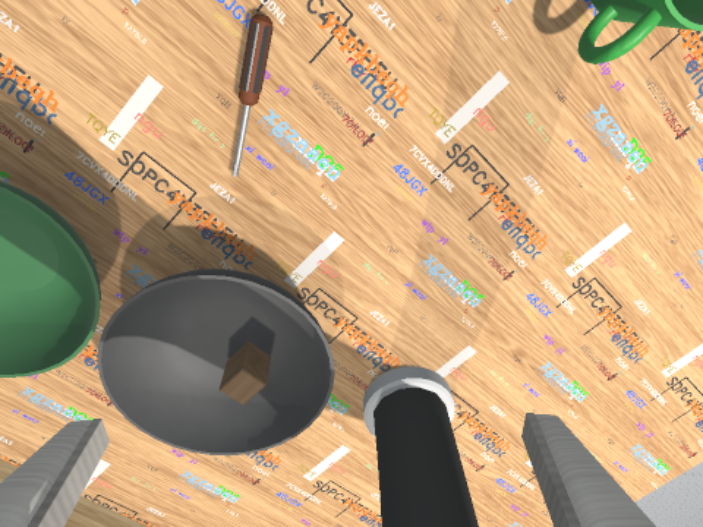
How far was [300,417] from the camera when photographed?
17.88 inches

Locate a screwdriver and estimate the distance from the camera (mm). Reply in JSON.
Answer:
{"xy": [252, 73], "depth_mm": 349}

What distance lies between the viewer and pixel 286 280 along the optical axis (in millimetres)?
443

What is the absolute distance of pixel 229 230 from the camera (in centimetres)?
41.9

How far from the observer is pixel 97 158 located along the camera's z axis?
387 millimetres

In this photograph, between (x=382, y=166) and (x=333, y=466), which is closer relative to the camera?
(x=382, y=166)

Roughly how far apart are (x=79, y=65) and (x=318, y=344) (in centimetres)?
27.0

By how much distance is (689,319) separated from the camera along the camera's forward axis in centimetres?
48.0

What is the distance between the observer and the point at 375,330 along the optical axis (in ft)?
1.546

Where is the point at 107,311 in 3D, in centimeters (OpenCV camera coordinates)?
(-21.0, 4.1, 45.1)

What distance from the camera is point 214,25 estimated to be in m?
0.347

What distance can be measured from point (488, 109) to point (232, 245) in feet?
0.751

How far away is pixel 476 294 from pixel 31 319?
37.9cm

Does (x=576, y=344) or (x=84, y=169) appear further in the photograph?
(x=576, y=344)

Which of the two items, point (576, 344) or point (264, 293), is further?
point (576, 344)

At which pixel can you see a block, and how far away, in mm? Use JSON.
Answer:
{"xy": [245, 374], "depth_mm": 431}

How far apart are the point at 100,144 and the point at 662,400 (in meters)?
0.582

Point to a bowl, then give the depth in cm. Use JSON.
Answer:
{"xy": [192, 350], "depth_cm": 46.9}

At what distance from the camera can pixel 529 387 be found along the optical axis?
0.512m

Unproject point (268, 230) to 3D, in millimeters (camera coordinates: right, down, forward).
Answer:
(-67, -27, 420)
